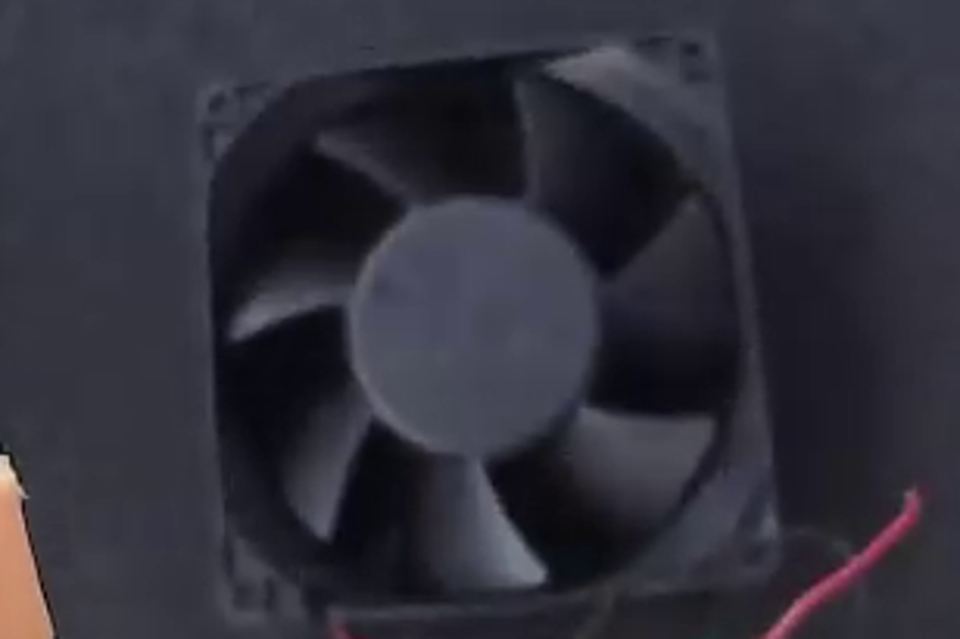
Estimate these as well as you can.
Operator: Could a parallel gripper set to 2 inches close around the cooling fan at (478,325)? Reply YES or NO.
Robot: NO
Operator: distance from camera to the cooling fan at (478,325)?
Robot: approximately 28.3 centimetres
